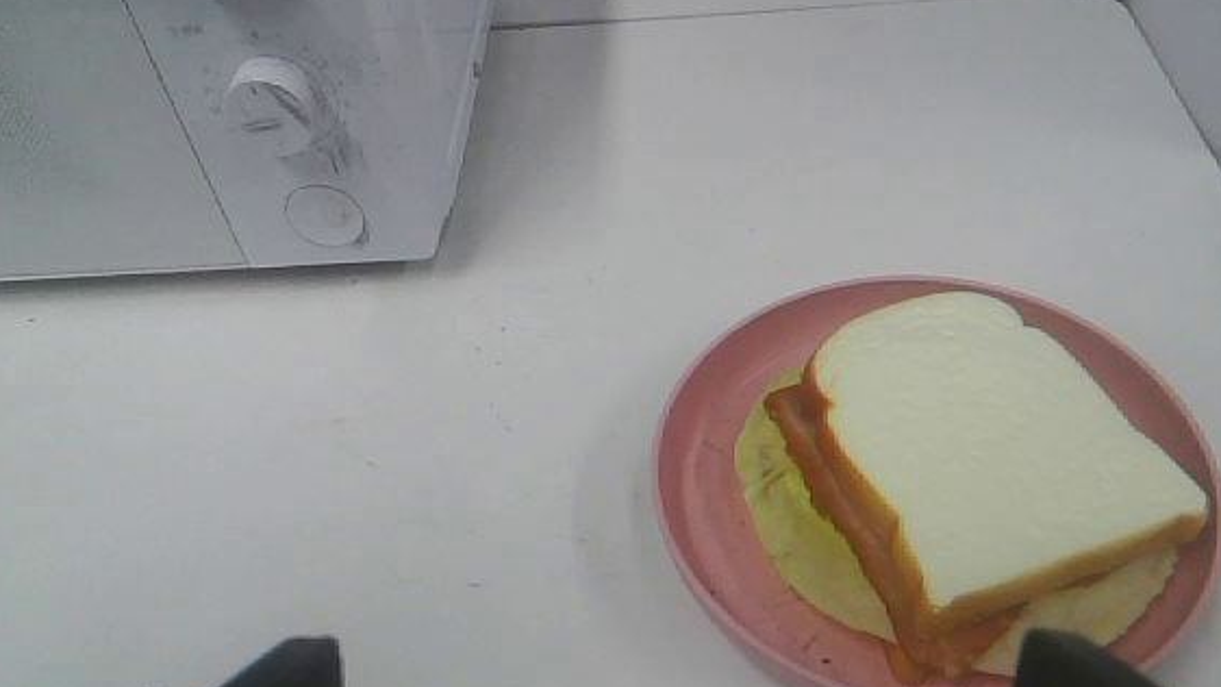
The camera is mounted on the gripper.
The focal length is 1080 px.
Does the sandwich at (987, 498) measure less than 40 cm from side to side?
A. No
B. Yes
B
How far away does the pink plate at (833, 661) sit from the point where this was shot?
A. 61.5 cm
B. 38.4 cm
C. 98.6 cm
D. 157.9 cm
B
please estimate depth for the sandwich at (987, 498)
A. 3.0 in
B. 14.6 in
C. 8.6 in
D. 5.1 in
B
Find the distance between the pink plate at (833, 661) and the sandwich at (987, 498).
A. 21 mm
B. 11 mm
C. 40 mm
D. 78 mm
D
